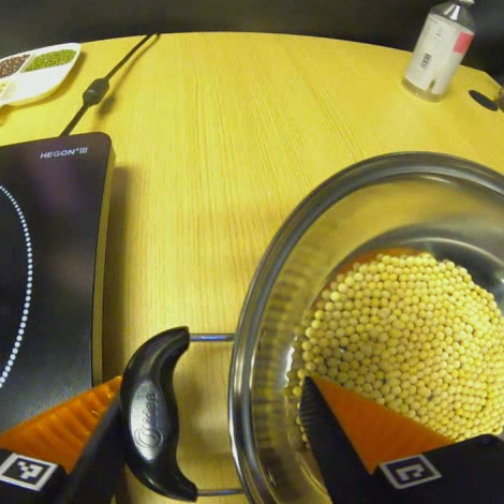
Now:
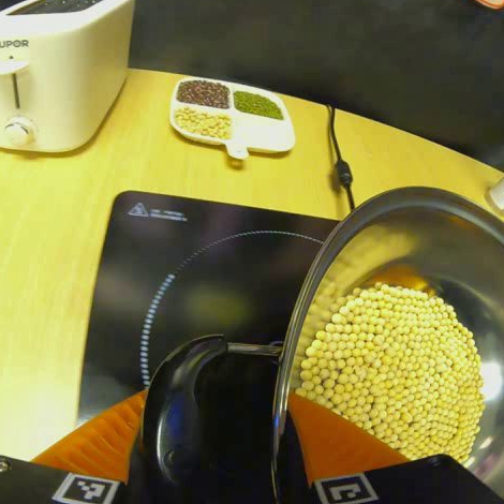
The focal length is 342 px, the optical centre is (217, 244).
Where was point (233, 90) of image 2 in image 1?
[33, 55]
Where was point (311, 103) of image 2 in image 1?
[129, 38]
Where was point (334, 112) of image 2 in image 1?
[157, 37]
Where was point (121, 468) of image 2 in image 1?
on the gripper
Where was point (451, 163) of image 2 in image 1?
[345, 58]
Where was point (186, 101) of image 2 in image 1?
out of view
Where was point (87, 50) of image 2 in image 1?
out of view
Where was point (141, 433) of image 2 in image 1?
on the gripper
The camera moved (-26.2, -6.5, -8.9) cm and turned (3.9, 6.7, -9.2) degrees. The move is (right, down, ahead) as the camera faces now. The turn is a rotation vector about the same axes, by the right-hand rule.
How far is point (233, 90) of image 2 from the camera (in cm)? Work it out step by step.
In image 1: (33, 55)
Lens distortion: too large to triangulate
Depth ≈ 42.6 cm
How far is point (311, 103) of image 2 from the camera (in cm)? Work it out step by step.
In image 1: (129, 38)
Lens distortion: too large to triangulate
Depth ≈ 48.4 cm
